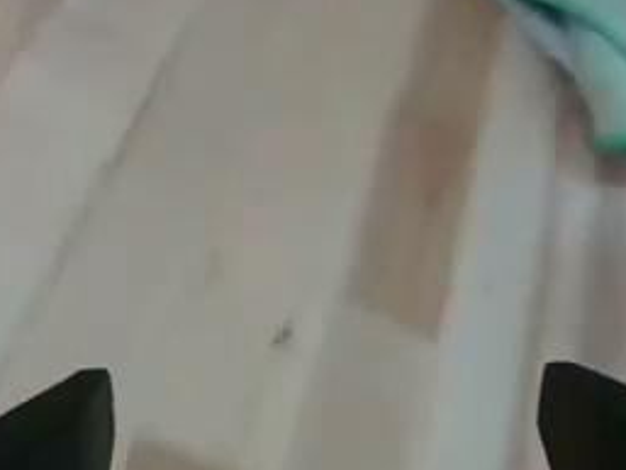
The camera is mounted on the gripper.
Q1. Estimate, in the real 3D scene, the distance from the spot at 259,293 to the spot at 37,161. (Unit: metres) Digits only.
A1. 0.085

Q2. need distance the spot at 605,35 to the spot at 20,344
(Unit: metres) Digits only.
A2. 0.309

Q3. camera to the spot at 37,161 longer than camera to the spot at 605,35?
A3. No.

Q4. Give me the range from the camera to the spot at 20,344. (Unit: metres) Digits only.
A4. 0.223

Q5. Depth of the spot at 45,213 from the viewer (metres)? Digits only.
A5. 0.245

